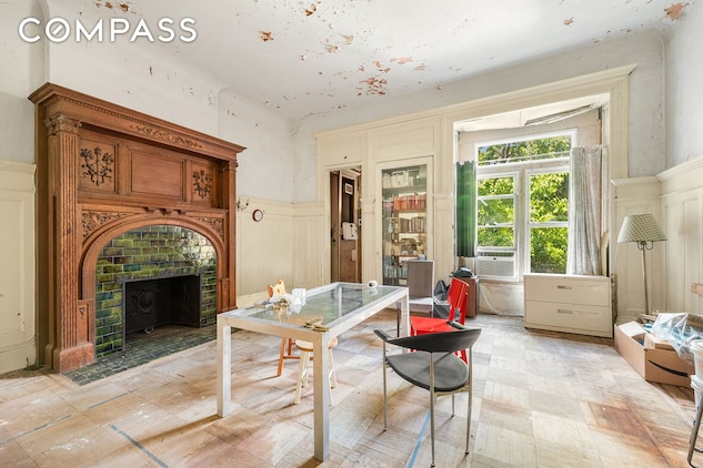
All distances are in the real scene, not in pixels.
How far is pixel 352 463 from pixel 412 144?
415 cm

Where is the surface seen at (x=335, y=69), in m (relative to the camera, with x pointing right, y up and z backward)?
(-0.21, 2.25, -3.93)

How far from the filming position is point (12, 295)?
102 inches

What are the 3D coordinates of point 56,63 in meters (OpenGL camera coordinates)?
(-2.77, 1.60, -2.70)

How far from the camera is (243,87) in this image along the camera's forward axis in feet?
14.1

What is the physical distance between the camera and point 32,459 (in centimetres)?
158

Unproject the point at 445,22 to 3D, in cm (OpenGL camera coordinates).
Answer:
(100, 224, -304)

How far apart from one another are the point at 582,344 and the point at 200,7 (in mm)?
5309

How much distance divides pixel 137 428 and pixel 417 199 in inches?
163

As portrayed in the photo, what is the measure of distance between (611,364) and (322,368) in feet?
9.36

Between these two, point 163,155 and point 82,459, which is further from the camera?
point 163,155

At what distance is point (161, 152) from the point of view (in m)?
3.48

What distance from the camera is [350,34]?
128 inches

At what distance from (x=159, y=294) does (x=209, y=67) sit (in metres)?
3.08

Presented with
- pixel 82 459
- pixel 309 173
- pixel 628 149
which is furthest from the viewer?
pixel 309 173

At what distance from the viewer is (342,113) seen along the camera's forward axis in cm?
515

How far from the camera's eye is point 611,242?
3486mm

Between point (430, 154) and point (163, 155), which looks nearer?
point (163, 155)

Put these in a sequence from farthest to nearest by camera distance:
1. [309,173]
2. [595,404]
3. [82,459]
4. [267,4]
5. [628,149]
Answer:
1. [309,173]
2. [628,149]
3. [267,4]
4. [595,404]
5. [82,459]

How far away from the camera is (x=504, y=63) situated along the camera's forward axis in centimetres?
382

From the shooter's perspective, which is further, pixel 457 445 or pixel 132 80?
pixel 132 80

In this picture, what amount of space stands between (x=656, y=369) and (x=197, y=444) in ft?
11.3

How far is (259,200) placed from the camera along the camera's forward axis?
4.82 metres
